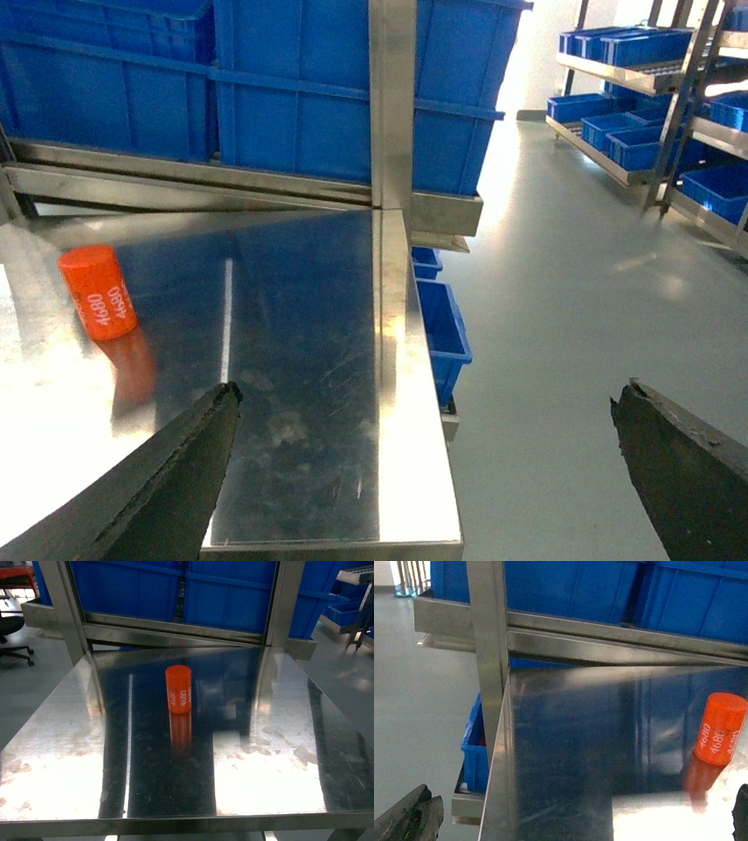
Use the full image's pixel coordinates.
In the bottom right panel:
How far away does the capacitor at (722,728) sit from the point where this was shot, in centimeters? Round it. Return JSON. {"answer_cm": 43}
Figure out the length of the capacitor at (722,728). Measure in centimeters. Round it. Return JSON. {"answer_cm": 9}
